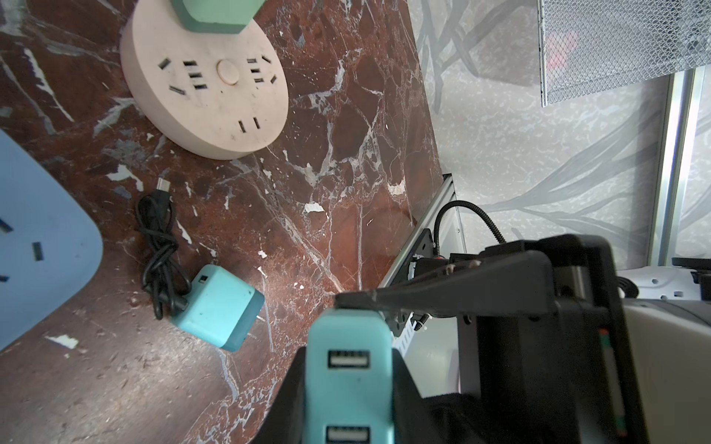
Operator: 2 cm wide hole, the blue square socket block at 226,302 pass or not
(A) No
(B) Yes
Robot: (A)
Operator: What's the distance from my viewpoint to the green plug at 206,16?
(A) 5.2 cm
(B) 3.2 cm
(C) 8.6 cm
(D) 14.3 cm
Robot: (D)
